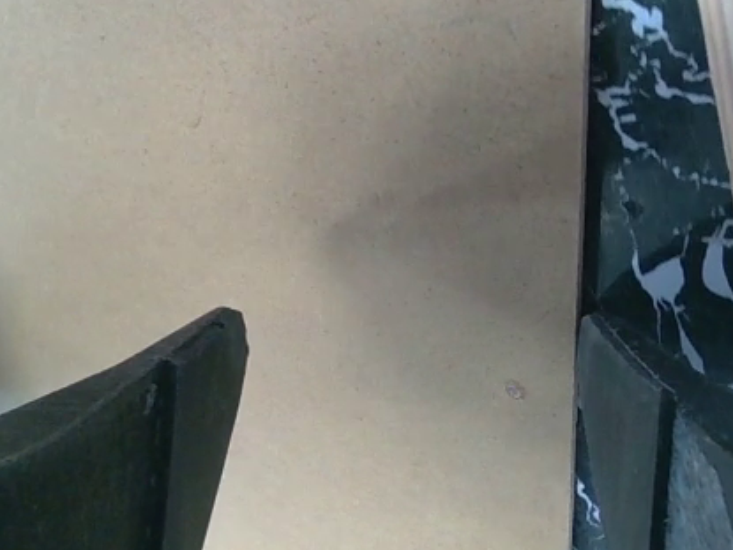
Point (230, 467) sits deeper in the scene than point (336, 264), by 9cm.
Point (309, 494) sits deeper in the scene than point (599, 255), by 11cm.
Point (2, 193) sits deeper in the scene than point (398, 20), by 13cm.
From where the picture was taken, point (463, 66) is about 13cm away.
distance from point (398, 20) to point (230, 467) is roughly 18cm
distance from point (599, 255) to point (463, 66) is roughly 4cm
